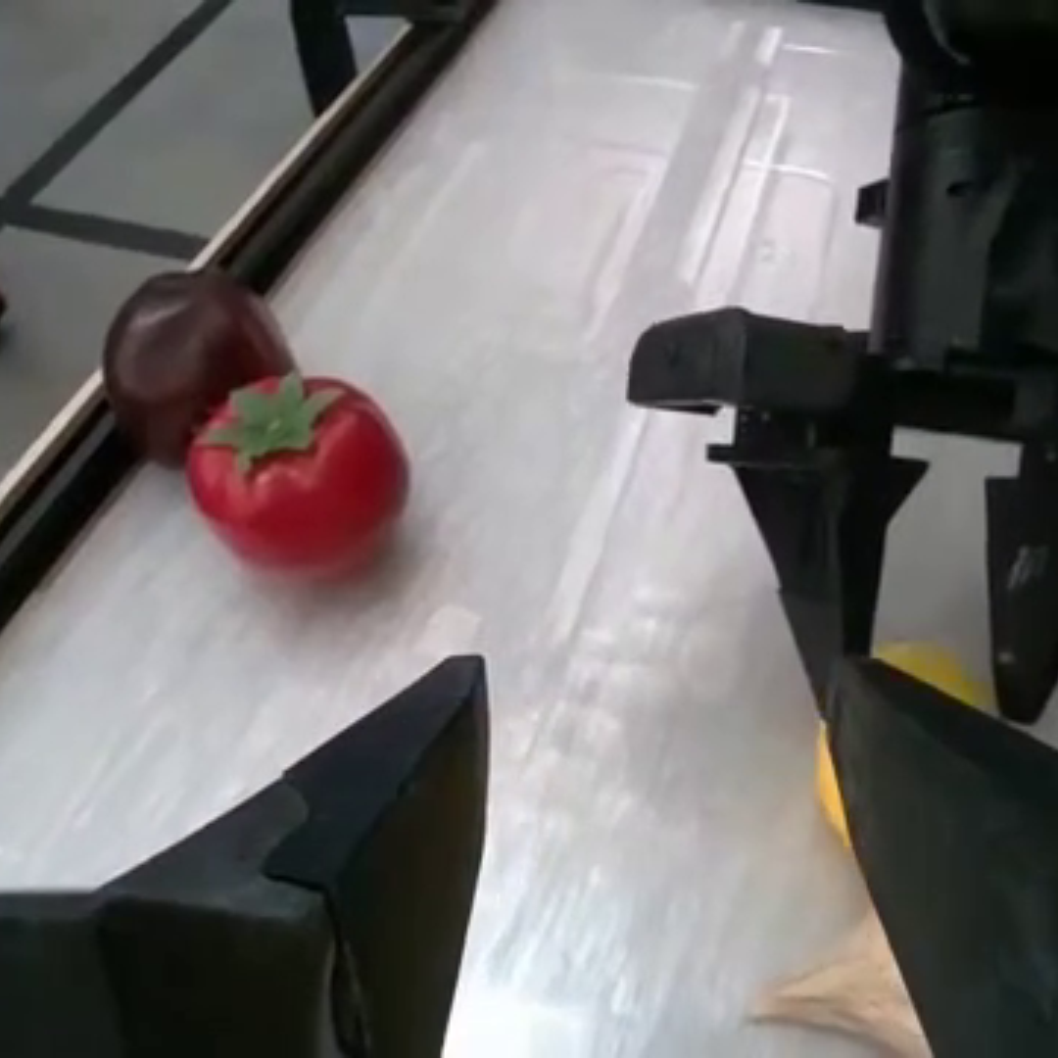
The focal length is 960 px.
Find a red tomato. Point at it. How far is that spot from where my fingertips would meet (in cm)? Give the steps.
Where the fingertips would meet: at (658, 705), depth ≈ 11.0 cm
Red tomato: at (298, 468), depth ≈ 29.7 cm
Ahead = object depth − fingertip depth = 29.7 − 11.0 = 18.7 cm
Right of the fingertips ≈ -9.5 cm
Down from the fingertips ≈ -4.1 cm
Total distance = √(ahead² + right² + down²) = √(18.7² + (-9.5)² + (-4.1)²) = 21.4 cm
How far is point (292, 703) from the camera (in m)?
0.313
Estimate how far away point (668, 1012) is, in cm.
25.6
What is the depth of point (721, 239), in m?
0.447
